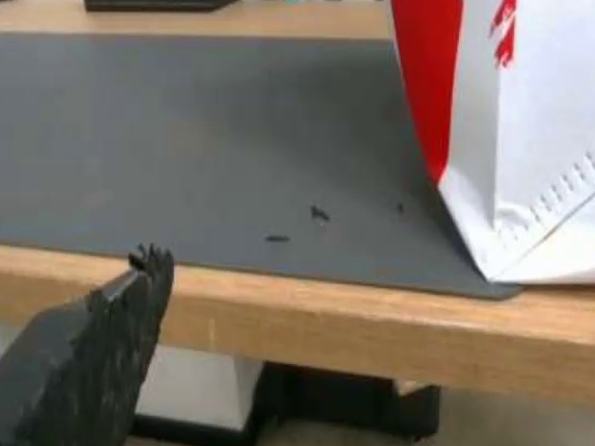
Depth of the point at <80, 410> from the viewer?
A: 9.2 centimeters B: 4.2 centimeters

A

depth of the point at <445, 55>
A: 21.4 centimeters B: 34.2 centimeters

A

Estimate how far from the lens the point at <229, 368> is.
A: 45.4 centimeters B: 28.2 centimeters C: 117.5 centimeters D: 73.0 centimeters

C

Estimate how far from the lens the point at <399, 284> is.
A: 21.7 centimeters B: 6.0 centimeters C: 41.1 centimeters D: 11.4 centimeters

A

